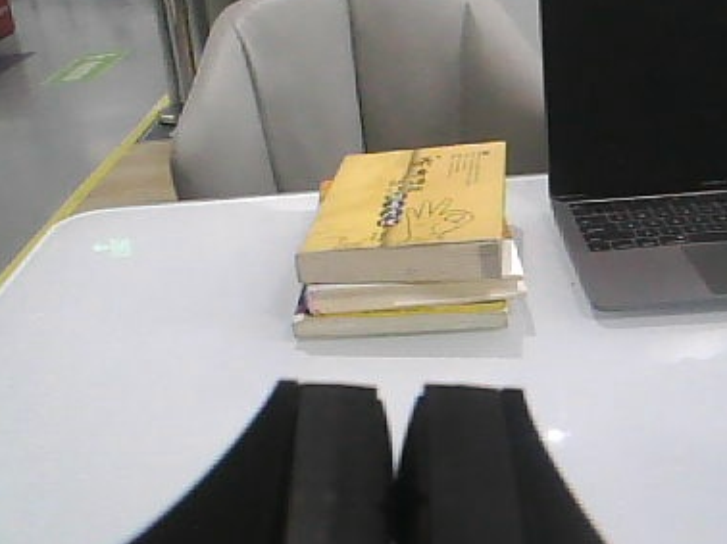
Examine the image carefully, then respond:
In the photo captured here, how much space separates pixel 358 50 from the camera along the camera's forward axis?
3.971 ft

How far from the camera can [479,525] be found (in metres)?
0.087

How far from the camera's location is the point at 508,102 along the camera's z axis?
1132 mm

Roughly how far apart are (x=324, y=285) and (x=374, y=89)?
0.594 metres

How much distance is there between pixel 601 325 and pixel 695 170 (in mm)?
258

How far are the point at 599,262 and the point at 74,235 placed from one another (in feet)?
1.618

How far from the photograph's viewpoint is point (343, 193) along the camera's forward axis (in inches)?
30.16

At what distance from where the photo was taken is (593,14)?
0.803 metres

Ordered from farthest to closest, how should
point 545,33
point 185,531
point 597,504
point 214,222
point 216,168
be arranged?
point 216,168
point 214,222
point 545,33
point 597,504
point 185,531

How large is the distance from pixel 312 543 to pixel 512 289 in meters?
0.590

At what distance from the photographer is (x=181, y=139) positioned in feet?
3.625

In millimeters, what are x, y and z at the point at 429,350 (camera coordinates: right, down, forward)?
(46, 54, 651)

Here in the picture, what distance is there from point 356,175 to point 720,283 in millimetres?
305

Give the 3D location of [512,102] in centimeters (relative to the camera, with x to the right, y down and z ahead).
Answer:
(18.0, -20.5, 112.9)

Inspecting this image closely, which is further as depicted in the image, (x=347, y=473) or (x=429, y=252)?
(x=429, y=252)

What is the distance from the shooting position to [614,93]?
2.693 feet

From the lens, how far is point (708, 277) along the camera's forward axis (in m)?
0.684

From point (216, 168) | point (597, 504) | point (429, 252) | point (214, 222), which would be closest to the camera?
point (597, 504)

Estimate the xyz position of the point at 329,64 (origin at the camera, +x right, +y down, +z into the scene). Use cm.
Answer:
(-4.3, -26.6, 120.0)

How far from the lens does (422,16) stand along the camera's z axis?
3.864 feet

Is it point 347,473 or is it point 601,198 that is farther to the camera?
point 601,198

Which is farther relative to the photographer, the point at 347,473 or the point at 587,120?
the point at 587,120

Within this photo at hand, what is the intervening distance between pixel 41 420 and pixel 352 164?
0.343 m
